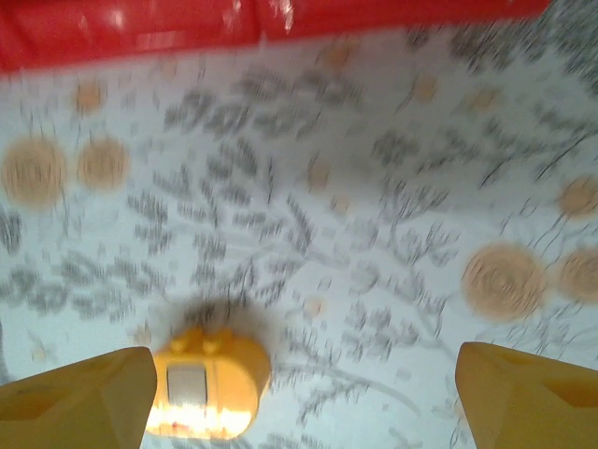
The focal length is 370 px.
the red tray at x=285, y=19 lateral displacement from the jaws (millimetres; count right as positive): -7
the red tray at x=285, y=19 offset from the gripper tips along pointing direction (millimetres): 105
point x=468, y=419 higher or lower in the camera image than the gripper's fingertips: lower
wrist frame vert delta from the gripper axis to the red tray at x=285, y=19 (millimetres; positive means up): 85
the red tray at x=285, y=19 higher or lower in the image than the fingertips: higher
